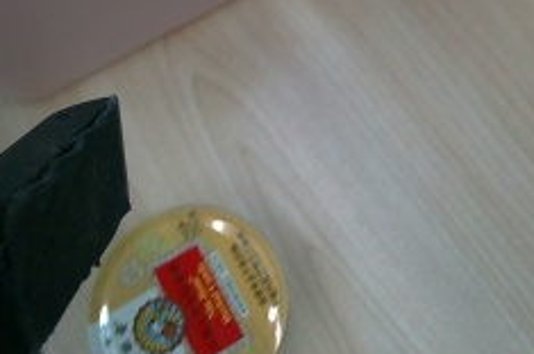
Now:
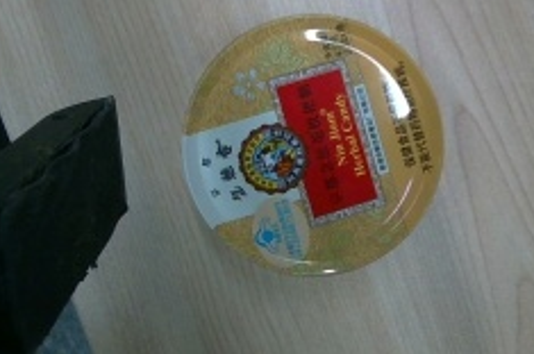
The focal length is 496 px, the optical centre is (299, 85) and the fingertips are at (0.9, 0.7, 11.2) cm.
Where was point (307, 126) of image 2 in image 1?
[181, 293]
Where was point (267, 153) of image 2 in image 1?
[154, 322]
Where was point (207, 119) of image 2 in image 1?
[105, 307]
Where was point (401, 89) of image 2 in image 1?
[245, 247]
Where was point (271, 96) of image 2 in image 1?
[150, 277]
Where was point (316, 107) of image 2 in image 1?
[185, 277]
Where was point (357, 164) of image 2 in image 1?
[224, 313]
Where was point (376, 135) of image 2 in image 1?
[233, 287]
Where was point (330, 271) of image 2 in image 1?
out of view
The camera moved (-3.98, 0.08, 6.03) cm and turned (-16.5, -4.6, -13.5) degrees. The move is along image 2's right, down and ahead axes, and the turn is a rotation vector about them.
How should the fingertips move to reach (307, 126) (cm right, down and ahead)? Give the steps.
In image 1: (181, 293)
Lens distortion: small
Corrected for the turn = (181, 293) rotated by (16.5, 4.6, 13.5) degrees = (203, 113)
Disparity in x = 203 − 307 = -104 px
Pixels from centre = 203 − 299 = -96 px
Depth = (focal length × move right − pixels from centre × move ahead) ÷ disparity = (496 × (-3.98) − (-96) × 6.03) ÷ (-104) = (-1974.08 − (-578.88)) ÷ (-104) = -1395.2 ÷ (-104) = 13.4 cm
Right of the camera = (x − centre x) × depth ÷ focal length = (307 − 299) × 13.4 ÷ 496 = 0.2 cm
Down from the camera = (y − centre y) × depth ÷ focal length = (126 − 85) × 13.4 ÷ 496 = 1.1 cm
From the fingertips = (right, down, depth) − fingertips = (0.2, 1.1, 13.4) − (0.9, 0.7, 11.2) = (-0.7, 0.4, 2.2) cm
Is that point where the fingertips would close? no
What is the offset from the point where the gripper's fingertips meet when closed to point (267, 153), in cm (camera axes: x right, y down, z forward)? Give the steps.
In image 1: (154, 322)
Lens distortion: small
Corrected for the turn = (154, 322) rotated by (16.5, 4.6, 13.5) degrees = (175, 131)
Disparity in x = 175 − 267 = -92 px
Pixels from centre = 175 − 299 = -124 px
Depth = (focal length × move right − pixels from centre × move ahead) ÷ disparity = (496 × (-3.98) − (-124) × 6.03) ÷ (-92) = (-1974.08 − (-747.72)) ÷ (-92) = -1226.36 ÷ (-92) = 13.3 cm
Right of the camera = (x − centre x) × depth ÷ focal length = (267 − 299) × 13.3 ÷ 496 = -0.9 cm
Down from the camera = (y − centre y) × depth ÷ focal length = (153 − 85) × 13.3 ÷ 496 = 1.8 cm
From the fingertips = (right, down, depth) − fingertips = (-0.9, 1.8, 13.3) − (0.9, 0.7, 11.2) = (-1.8, 1.1, 2.1) cm
Is that point where the fingertips would close? no
